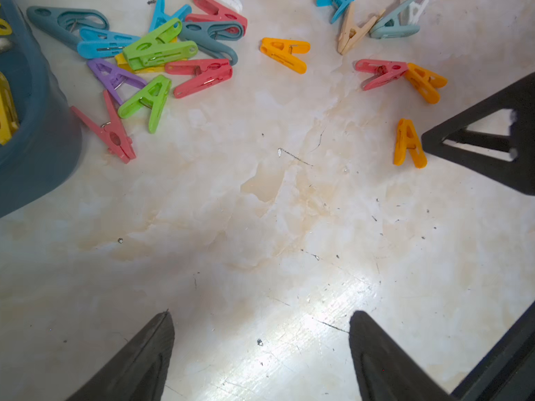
Input: If you were moving the green clothespin at (150, 98) instead, would you move it left or right, as the camera sees it, to put it dead centre?
Output: right
Input: With the camera held level facing south, which way from centre lies the dark teal storage box at (26, 167), east or west?
Output: east
Input: To set a cup down as far from the dark teal storage box at (26, 167) as possible, which side of the image should it go on, left or right?
Output: right
Input: Suppose the green clothespin at (150, 98) and a cup placed at the exact middle of the image trade positions. Which way does the cup travel, right or left?
Output: left
